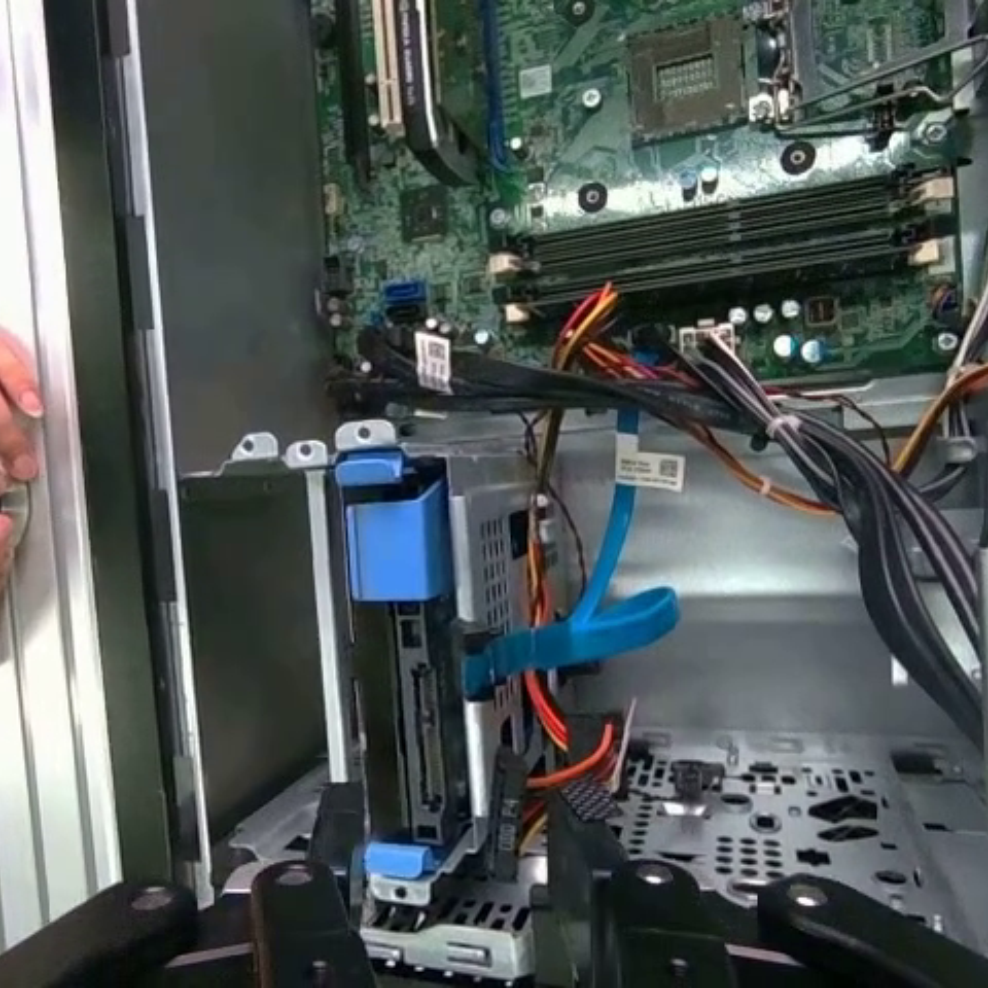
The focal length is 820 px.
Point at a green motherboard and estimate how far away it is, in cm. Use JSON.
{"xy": [639, 153], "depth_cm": 31.8}
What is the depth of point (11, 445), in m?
0.442
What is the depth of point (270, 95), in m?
0.328
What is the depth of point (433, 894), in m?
0.218
